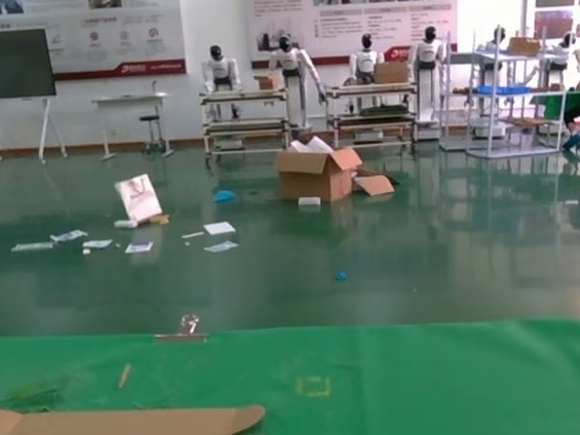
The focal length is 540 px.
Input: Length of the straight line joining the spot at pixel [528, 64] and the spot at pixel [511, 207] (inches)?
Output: 115.2 in
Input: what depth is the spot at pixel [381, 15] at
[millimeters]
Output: 6989 mm
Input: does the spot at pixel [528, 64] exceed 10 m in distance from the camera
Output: no
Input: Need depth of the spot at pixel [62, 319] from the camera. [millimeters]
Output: 2680 mm
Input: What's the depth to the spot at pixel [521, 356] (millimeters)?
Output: 646 mm
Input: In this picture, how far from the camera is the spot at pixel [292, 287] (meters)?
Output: 2.954 m
